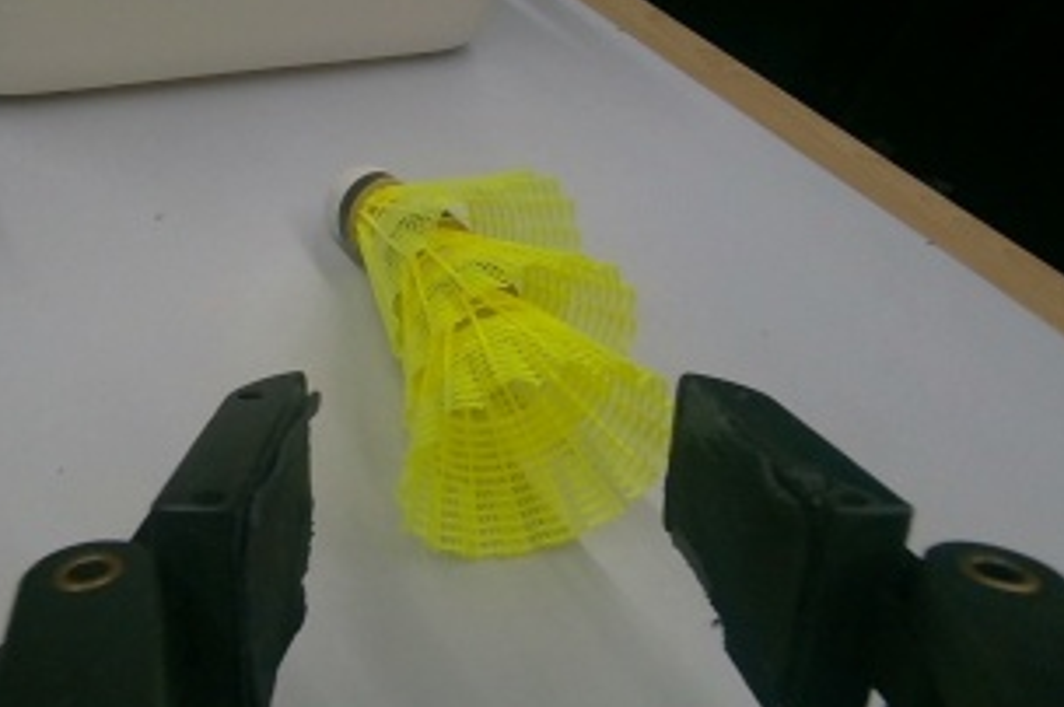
[request] Depth estimate for the yellow plastic shuttlecock, please.
[reply] The depth is 19.9 cm.
[request] I'd like the real length of the yellow plastic shuttlecock, please.
[reply] I'd say 9.6 cm.
[request] I need the width of the yellow plastic shuttlecock.
[reply] Just about 6.1 cm.
